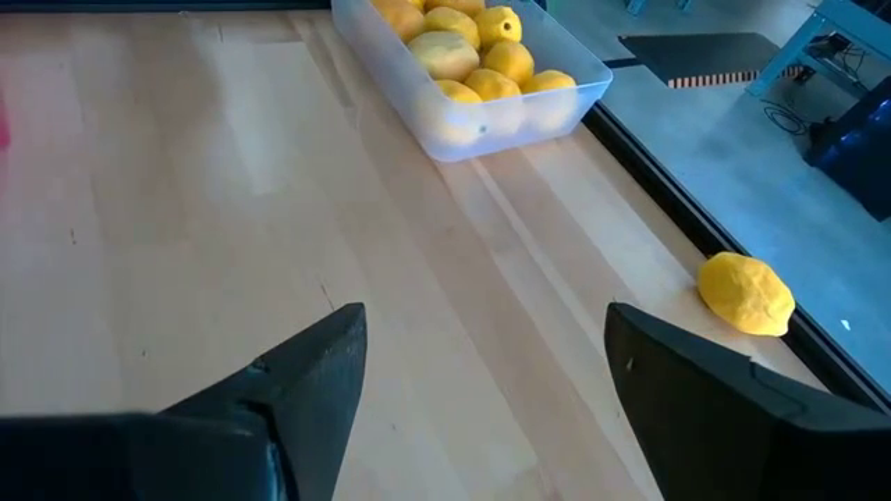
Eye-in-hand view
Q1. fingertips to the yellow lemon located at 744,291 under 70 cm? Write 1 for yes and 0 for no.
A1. 1

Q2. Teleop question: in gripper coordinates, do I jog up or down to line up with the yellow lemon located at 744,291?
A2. down

